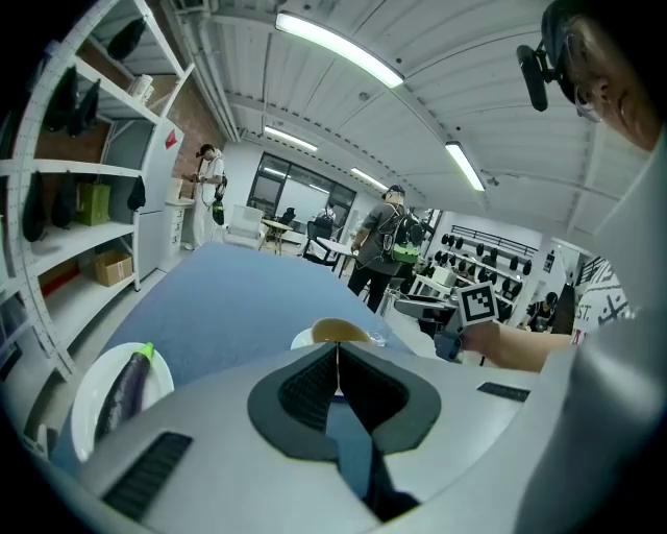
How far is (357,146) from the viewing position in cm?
301.0

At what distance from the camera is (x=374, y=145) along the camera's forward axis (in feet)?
8.96

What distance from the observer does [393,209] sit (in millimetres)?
1340

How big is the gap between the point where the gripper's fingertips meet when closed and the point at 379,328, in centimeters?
36.7

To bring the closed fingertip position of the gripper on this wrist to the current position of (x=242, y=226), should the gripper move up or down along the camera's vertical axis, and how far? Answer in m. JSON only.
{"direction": "up", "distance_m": 0.635}

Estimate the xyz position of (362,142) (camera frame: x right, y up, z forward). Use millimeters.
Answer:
(580, 2567, 2774)

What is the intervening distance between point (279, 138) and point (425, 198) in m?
4.59

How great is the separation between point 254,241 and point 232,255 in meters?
1.83

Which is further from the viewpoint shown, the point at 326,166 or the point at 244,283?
the point at 326,166

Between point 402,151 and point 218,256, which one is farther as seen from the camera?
point 402,151

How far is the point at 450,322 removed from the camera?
221mm

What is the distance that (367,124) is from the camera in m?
2.14

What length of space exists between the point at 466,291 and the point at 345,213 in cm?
535.5

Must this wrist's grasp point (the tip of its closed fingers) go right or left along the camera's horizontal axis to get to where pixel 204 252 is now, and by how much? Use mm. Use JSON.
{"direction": "left", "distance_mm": 461}

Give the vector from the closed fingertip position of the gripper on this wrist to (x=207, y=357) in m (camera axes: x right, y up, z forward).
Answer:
(-0.191, -0.080, 0.062)

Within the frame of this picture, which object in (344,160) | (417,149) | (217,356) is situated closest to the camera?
(217,356)

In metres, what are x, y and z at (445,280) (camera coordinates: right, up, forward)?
(1.810, -0.244, 2.248)

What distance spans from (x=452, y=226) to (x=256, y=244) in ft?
26.58

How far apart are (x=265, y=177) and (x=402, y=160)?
155.01 inches

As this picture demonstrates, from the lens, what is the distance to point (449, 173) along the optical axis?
2.49 metres

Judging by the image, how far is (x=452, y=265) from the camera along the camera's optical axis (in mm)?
2953

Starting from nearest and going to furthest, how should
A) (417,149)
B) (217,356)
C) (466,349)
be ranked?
(217,356) → (466,349) → (417,149)

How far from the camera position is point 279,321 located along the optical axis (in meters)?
0.32

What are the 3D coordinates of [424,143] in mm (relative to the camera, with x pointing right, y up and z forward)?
(1505, 2031, 2020)

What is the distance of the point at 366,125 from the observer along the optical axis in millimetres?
2180

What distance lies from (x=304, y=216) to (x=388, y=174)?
9.514ft

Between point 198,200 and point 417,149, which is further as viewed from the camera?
point 417,149
